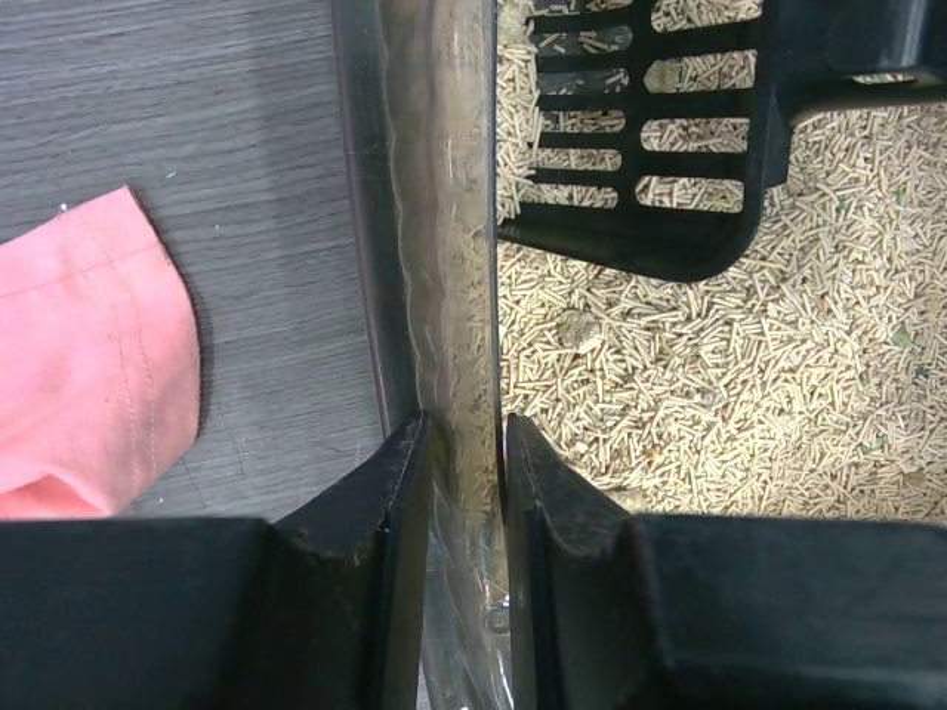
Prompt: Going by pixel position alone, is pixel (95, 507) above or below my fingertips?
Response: Below.

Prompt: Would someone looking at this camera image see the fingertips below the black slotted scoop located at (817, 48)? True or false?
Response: True.

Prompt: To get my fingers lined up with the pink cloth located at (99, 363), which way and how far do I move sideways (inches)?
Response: Left by 4.7 in.

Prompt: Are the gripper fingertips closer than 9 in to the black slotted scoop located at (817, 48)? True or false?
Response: True.

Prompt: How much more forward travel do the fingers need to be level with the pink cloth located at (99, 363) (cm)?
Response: Approx. 3.4 cm.

